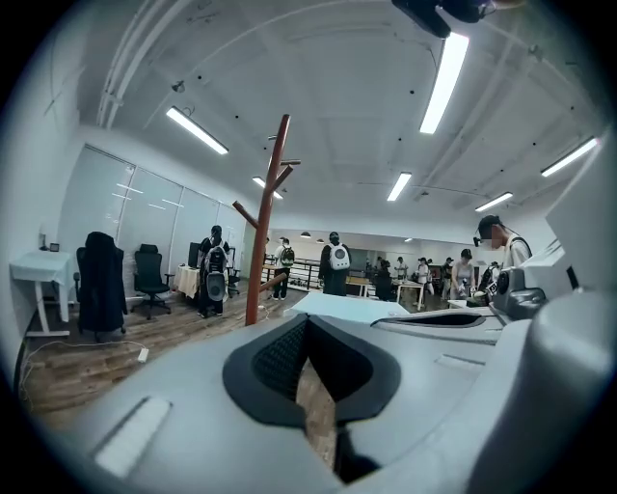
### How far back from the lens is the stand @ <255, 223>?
The depth is 37 centimetres.

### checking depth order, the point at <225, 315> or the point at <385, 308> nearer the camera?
It's the point at <385, 308>.

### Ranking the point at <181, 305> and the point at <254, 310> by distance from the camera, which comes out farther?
The point at <181, 305> is further away.

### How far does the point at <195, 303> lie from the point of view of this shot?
232 centimetres.

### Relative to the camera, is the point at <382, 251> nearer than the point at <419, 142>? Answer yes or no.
No.

